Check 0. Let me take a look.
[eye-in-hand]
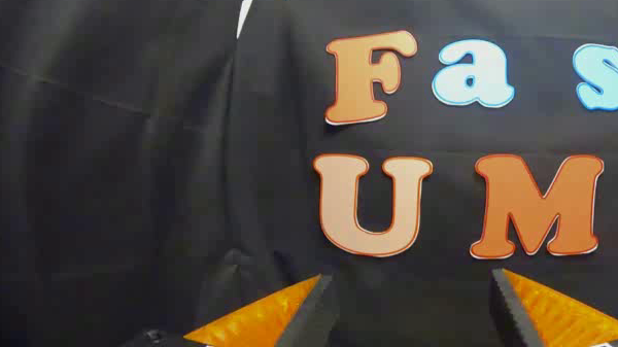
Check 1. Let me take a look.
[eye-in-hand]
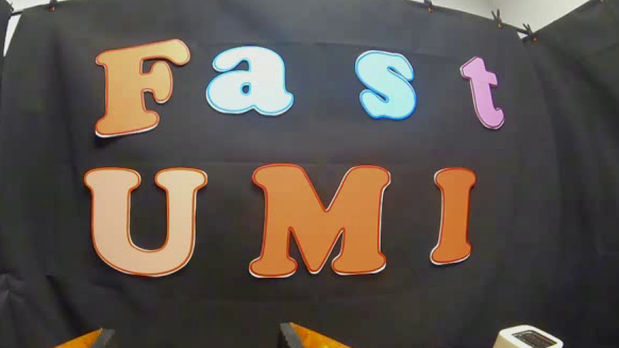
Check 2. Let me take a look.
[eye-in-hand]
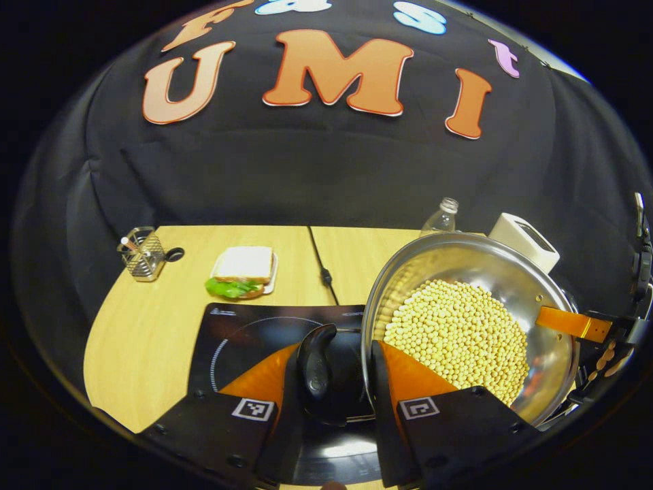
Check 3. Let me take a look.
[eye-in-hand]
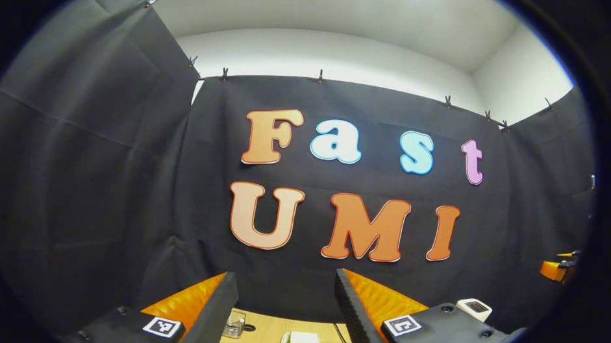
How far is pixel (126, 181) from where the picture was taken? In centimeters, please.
51.1
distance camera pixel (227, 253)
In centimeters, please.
82.9
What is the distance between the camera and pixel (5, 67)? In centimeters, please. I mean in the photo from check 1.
67.7
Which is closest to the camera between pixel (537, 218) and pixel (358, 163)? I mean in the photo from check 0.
pixel (537, 218)
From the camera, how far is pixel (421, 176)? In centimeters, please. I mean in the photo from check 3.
88.6
